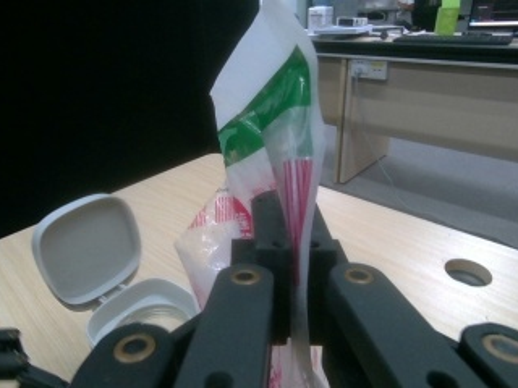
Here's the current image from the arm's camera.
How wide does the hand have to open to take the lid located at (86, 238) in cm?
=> 7 centimetres.
